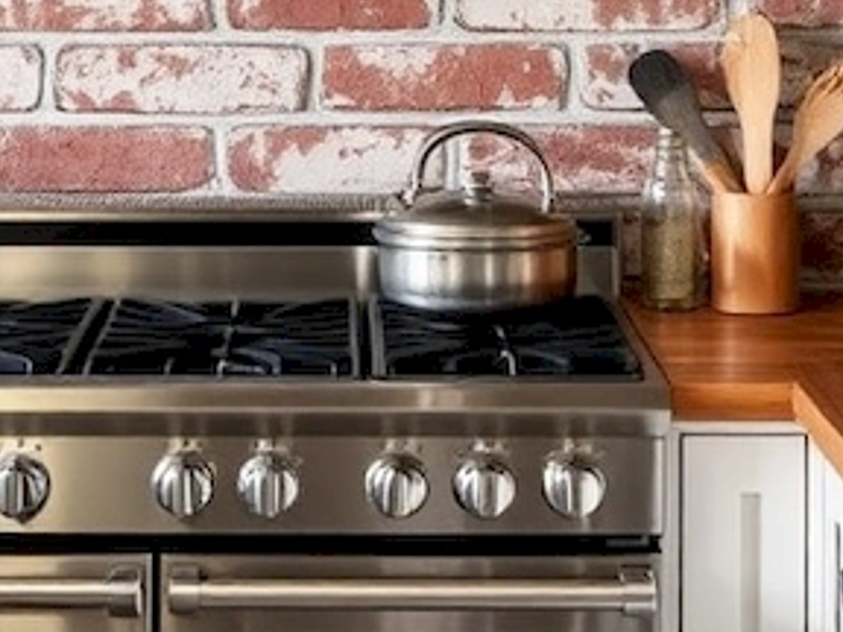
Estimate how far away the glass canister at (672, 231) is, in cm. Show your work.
Opposite edges: (666, 129), (665, 311)
Actual span ≈ 21.5 cm
Span in the image = √((666 − 665)² + (311 − 129)²) = 182 px
Focal length ≈ 2670 px
Distance from the camera = focal length × actual span ÷ span in the image = 2670 × 21.5 ÷ 182 = 315.4 cm
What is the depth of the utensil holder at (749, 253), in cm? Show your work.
Opposite edges: (752, 192), (752, 317)
Actual span ≈ 14.6 cm
Span in the image = 317 − 192 = 125 px
Distance from the camera = focal length × actual span ÷ span in the image = 2670 × 14.6 ÷ 125 = 311.9 cm
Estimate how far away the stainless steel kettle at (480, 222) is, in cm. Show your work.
Opposite edges: (372, 228), (576, 228)
Actual span ≈ 22.5 cm
Span in the image = 576 − 372 = 204 px
Distance from the camera = focal length × actual span ÷ span in the image = 2670 × 22.5 ÷ 204 = 294.5 cm
